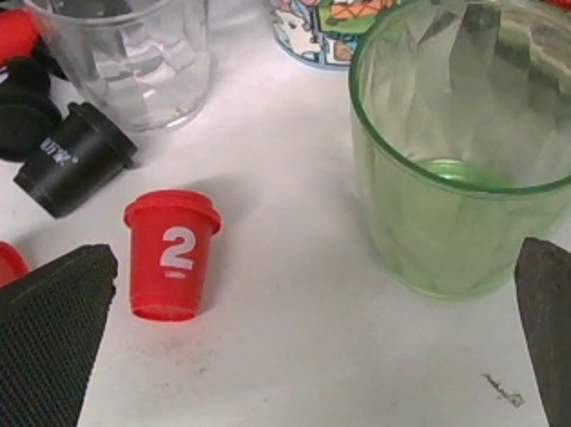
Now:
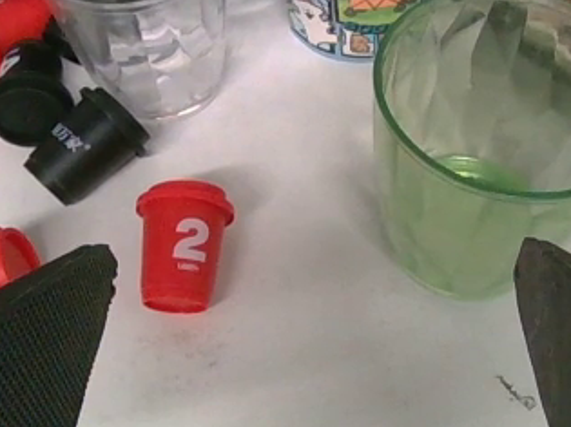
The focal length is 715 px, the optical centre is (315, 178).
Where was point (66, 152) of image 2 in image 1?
[54, 166]
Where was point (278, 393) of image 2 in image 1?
[267, 398]
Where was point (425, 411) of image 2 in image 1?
[413, 412]
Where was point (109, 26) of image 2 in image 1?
[94, 41]
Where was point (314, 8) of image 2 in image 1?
[296, 18]
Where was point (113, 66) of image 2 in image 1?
[99, 81]
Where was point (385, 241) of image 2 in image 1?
[371, 245]
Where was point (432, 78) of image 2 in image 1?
[410, 82]
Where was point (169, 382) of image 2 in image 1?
[159, 390]
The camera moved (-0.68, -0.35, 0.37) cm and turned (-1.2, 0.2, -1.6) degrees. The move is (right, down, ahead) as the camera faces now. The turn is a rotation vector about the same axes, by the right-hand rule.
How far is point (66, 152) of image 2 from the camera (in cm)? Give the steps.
In image 1: (54, 166)
Lens distortion: small
With the camera's turn undone = (54, 166) rotated by (1.2, -0.2, 1.6) degrees = (52, 144)
Disparity in x = 52 - 66 = -14 px
Pixels from centre = 52 - 315 = -263 px
Depth = (focal length · move right - pixels from centre · move ahead) / disparity = (715 · (-0.68) - (-263) · 0.37) / (-14) = (-486.2 - (-97.31)) / (-14) = -388.89 / (-14) = 27.8 cm
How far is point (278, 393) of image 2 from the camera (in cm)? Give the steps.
In image 1: (267, 398)
Lens distortion: small
With the camera's turn undone = (267, 398) rotated by (1.2, -0.2, 1.6) degrees = (259, 380)
Disparity in x = 259 - 278 = -19 px
Pixels from centre = 259 - 315 = -56 px
Depth = (focal length · move right - pixels from centre · move ahead) / disparity = (715 · (-0.68) - (-56) · 0.37) / (-19) = (-486.2 - (-20.72)) / (-19) = -465.48 / (-19) = 24.5 cm
